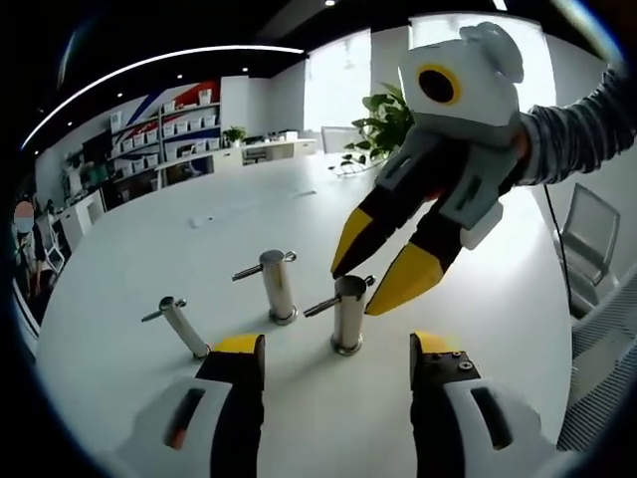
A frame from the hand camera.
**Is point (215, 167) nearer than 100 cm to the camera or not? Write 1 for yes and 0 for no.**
0

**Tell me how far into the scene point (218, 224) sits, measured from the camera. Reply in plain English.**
The camera is 34.6 cm from point (218, 224).

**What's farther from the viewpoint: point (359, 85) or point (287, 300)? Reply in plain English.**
Point (359, 85) lies farther out.

